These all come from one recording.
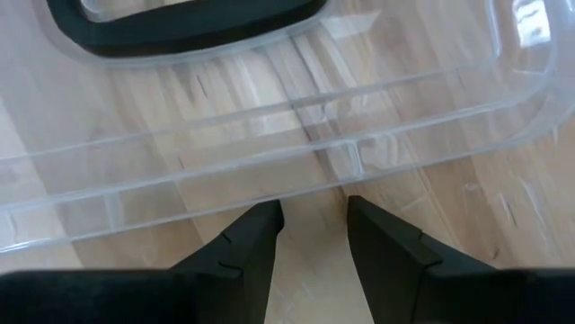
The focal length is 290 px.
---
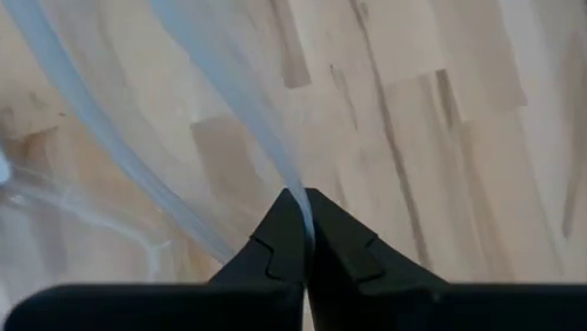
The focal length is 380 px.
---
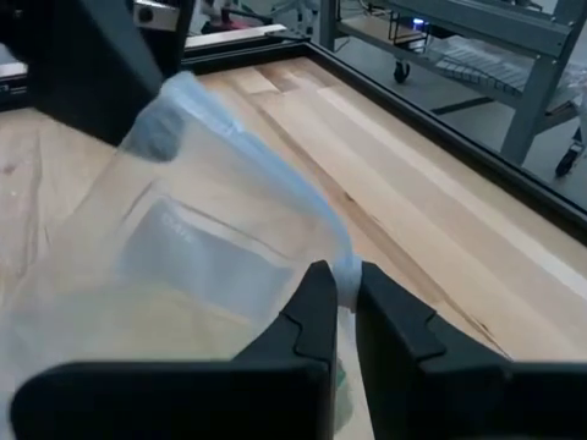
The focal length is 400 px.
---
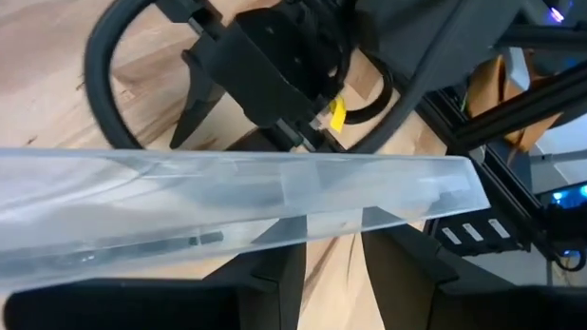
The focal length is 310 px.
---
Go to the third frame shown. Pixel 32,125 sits 0.500 meters from the camera.
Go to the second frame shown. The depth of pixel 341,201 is 0.265 meters.
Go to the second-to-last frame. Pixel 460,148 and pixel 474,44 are 1.434 meters apart.
